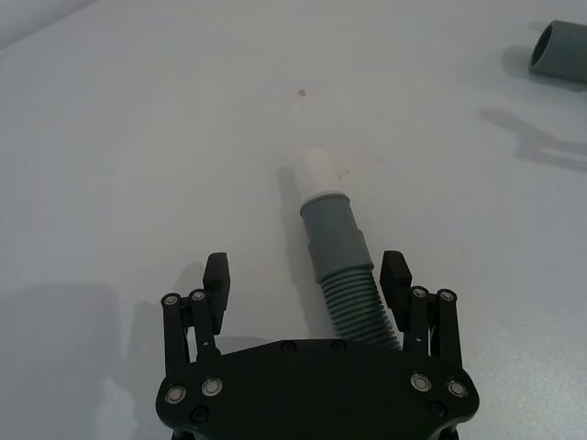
From where the picture was taken, point 122,84 is about 23 centimeters away.
Comparing how far point 398,38 and point 503,332 are from the camera, the farther is point 398,38.
Point 98,250 lies at roughly 18 centimeters from the camera.
The 3D distance between point 398,38 and point 437,219 comes to 14 centimeters.
From point 503,332 to point 74,387 it is 20 centimeters.
The nearer to the camera, of point 371,67 and point 437,219, is point 437,219.
